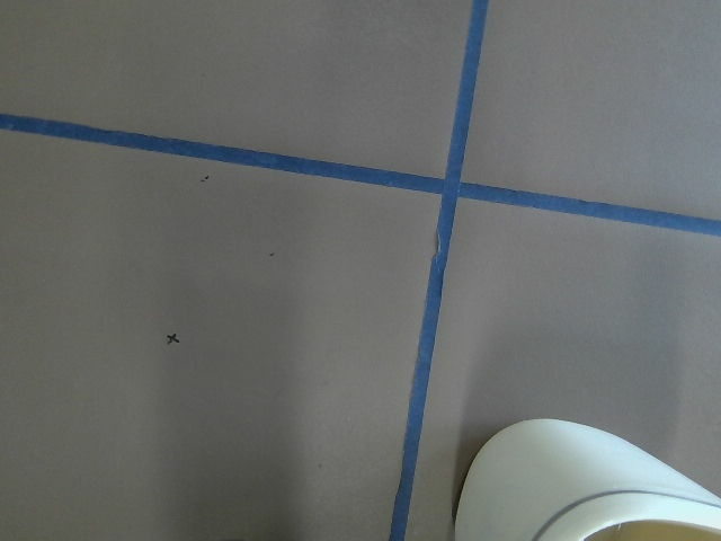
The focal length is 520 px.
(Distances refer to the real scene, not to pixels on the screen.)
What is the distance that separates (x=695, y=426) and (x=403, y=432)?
19.8 centimetres

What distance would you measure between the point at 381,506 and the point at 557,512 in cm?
14.8

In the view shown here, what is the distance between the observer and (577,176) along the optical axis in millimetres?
343

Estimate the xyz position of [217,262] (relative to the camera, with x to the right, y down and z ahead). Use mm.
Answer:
(-94, -4, 341)

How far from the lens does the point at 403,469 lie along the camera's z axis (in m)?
0.349

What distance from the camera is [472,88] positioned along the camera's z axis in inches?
13.35

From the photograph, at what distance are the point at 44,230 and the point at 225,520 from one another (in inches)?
8.85

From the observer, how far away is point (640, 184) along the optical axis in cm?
34.4

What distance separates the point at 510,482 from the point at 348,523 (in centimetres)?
12.7

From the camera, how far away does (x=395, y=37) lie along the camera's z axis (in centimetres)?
33.7

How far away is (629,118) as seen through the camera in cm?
34.2

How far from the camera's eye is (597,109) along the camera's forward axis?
13.44 inches

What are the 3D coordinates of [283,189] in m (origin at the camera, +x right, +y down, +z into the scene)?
(-0.051, -0.051, 0.340)

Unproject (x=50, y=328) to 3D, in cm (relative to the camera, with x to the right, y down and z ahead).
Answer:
(-20.4, 3.9, 34.0)

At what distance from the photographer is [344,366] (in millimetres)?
345

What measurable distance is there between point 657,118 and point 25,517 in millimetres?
496

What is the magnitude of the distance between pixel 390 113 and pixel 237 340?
18.0 centimetres

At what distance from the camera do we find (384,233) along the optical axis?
1.122ft
